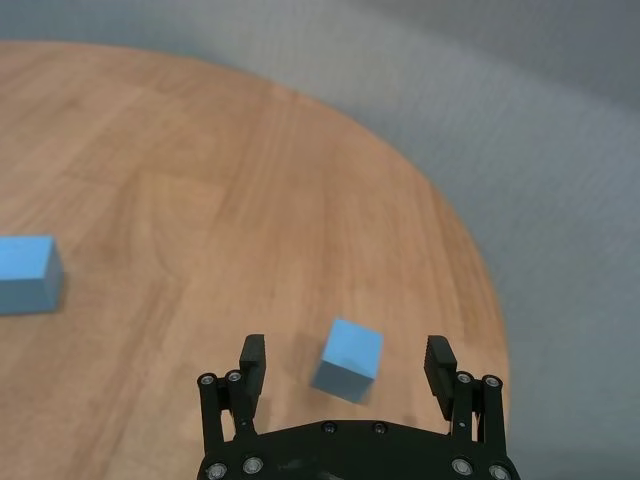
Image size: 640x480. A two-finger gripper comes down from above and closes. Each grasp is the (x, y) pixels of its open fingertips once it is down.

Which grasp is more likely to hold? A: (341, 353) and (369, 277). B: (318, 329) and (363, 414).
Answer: B

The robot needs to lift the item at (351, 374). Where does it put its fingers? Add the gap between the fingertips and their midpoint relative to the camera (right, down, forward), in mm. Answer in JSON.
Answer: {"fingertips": [[300, 351], [384, 384]], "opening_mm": 52, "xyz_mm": [13, 73, 231]}

